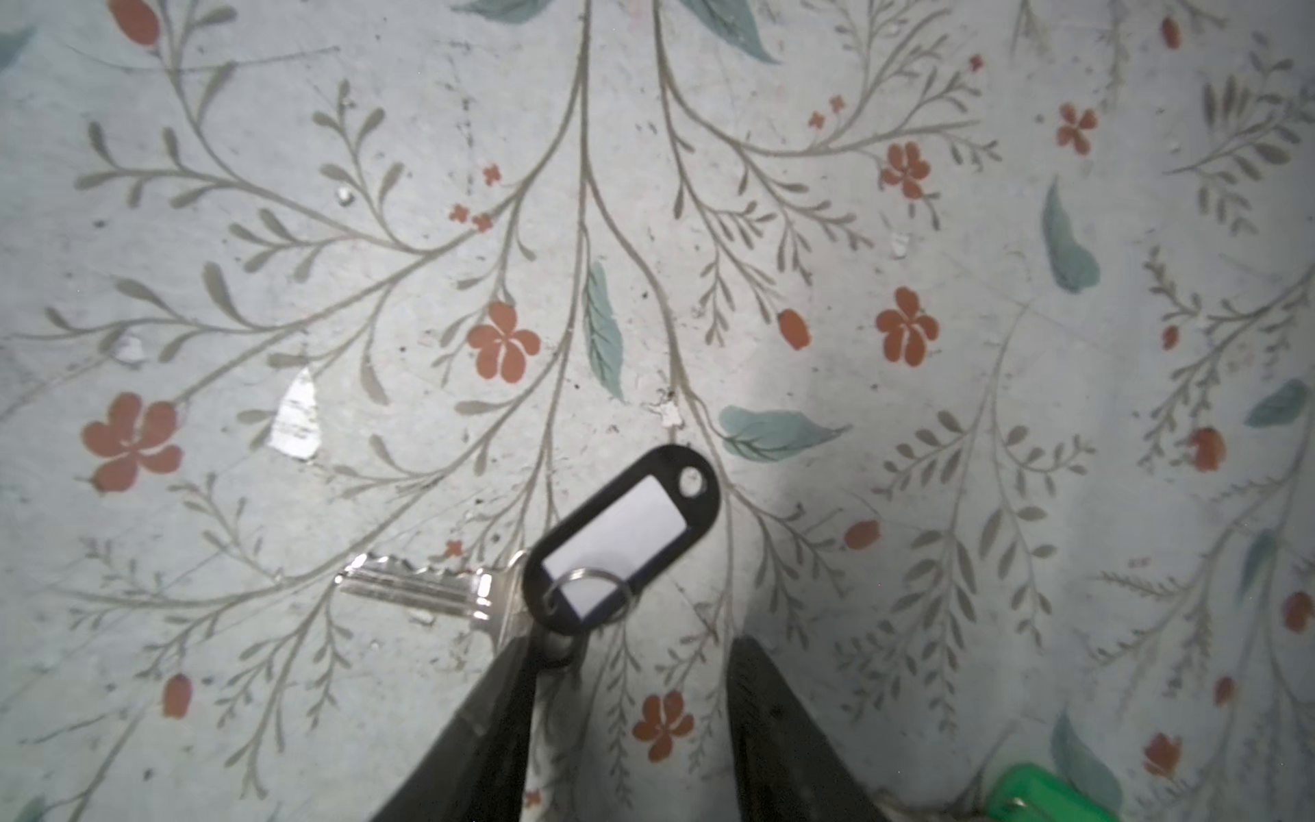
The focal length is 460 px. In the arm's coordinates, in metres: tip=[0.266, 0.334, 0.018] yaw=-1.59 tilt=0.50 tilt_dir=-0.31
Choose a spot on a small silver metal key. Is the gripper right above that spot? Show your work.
Small silver metal key: at (477, 594)
Where the gripper would land: (621, 638)
Error right in the image ≈ -0.031 m
Error up in the image ≈ 0.010 m
Image right, in the arm's axes = (cos(yaw), sin(yaw)) = (cos(-1.59), sin(-1.59)) = (-0.019, -1.000)
Image up, in the arm's axes = (-sin(yaw), cos(yaw)) = (1.000, -0.019)
Move = error right × image right + error up × image up = -0.031 × (-0.019, -1.000) + 0.010 × (1.000, -0.019) = (0.011, 0.031) m
Target = tip + move = (0.266, 0.334) + (0.011, 0.031) = (0.277, 0.365) m
Distance to move = √(0.011² + 0.031²) = 0.033 m
Lined up (within 0.02 m)? 0.033 ≥ 0.02, so no
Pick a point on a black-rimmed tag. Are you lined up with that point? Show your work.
Black-rimmed tag: at (618, 540)
Where the gripper would land: (621, 638)
Error right in the image ≈ 0.000 m
Error up in the image ≈ 0.022 m
Image right, in the arm's axes = (cos(yaw), sin(yaw)) = (cos(-1.59), sin(-1.59)) = (-0.019, -1.000)
Image up, in the arm's axes = (-sin(yaw), cos(yaw)) = (1.000, -0.019)
Move = error right × image right + error up × image up = 0.000 × (-0.019, -1.000) + 0.022 × (1.000, -0.019) = (0.022, 0.000) m
Target = tip + move = (0.266, 0.334) + (0.022, 0.000) = (0.288, 0.334) m
Distance to move = √(0.022² + 0.000²) = 0.022 m
Lined up (within 0.02 m)? 0.022 ≥ 0.02, so no
